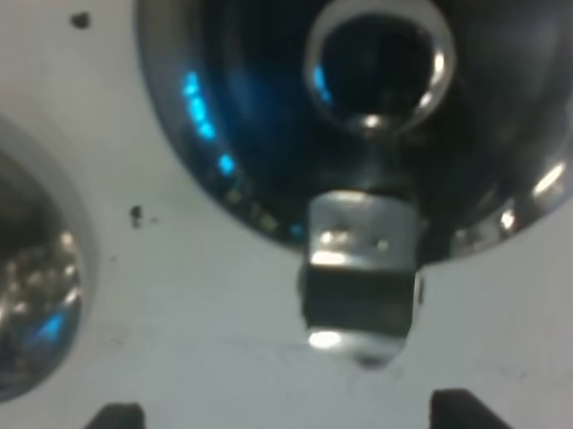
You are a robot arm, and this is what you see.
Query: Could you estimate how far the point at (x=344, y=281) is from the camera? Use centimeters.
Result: 11.4
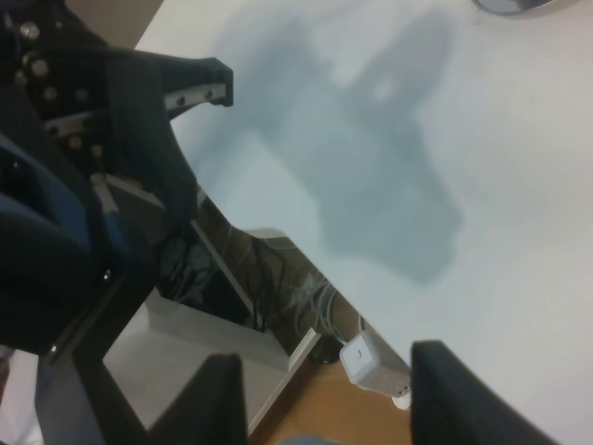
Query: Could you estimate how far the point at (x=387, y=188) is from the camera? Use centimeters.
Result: 36.7
